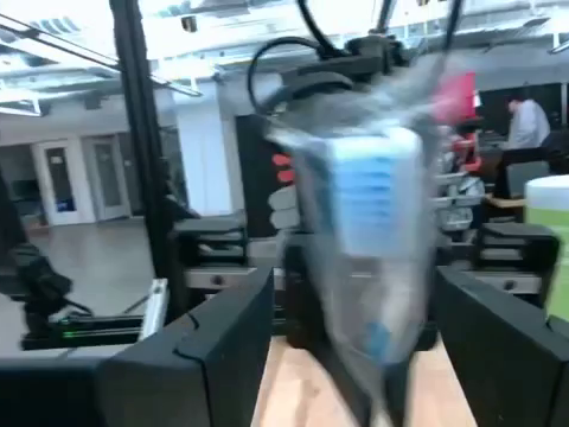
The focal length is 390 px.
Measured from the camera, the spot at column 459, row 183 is 200.9 cm away.
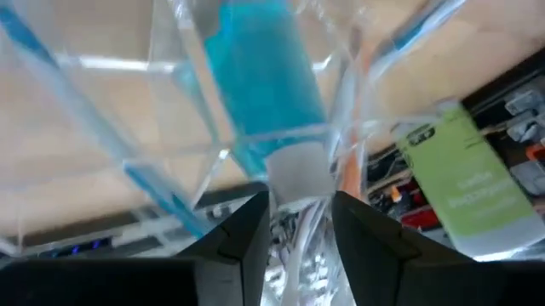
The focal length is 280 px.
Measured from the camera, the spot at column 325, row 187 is 10.4 cm away.
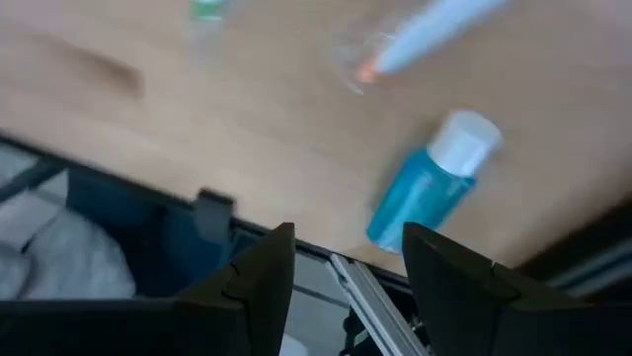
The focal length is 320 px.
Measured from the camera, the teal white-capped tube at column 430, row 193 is 17.0 cm away.
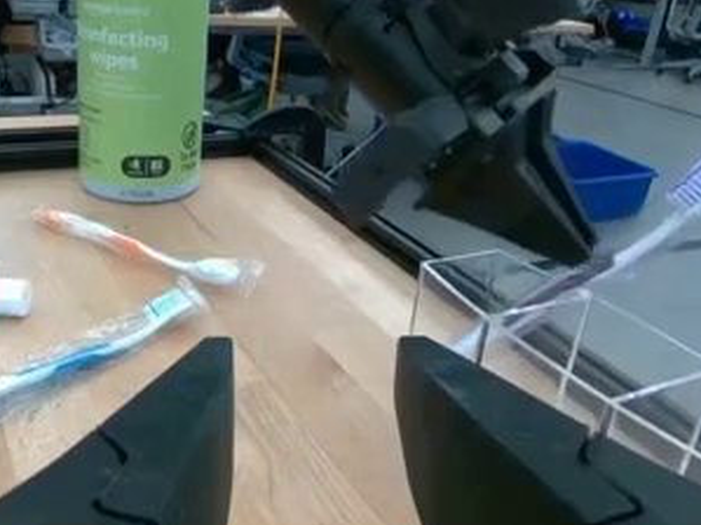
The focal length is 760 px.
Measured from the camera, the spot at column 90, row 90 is 59.3 cm away.
